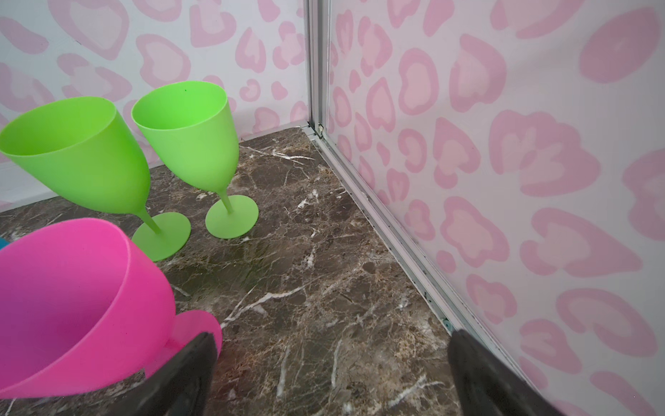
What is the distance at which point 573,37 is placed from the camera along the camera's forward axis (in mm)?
171

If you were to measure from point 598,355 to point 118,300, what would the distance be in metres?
0.378

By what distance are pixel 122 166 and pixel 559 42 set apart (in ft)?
1.221

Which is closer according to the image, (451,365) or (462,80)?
(451,365)

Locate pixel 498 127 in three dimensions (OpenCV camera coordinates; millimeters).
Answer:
(160, -73, 234)

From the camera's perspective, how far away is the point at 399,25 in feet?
0.955

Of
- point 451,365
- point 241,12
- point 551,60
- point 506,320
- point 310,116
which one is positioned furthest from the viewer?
point 310,116

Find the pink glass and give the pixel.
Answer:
(74, 301)

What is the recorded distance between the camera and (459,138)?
10.76 inches

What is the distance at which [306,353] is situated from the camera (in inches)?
10.03

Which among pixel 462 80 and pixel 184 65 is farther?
pixel 184 65

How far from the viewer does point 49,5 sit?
275 millimetres

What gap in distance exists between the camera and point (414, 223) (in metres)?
0.391

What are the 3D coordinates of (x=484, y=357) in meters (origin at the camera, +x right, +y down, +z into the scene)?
(0.048, 0.044, 0.076)

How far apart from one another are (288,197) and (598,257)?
345 mm

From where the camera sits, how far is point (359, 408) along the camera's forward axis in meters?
0.230

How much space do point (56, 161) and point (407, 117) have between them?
0.358 meters

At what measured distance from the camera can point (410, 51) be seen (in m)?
0.291
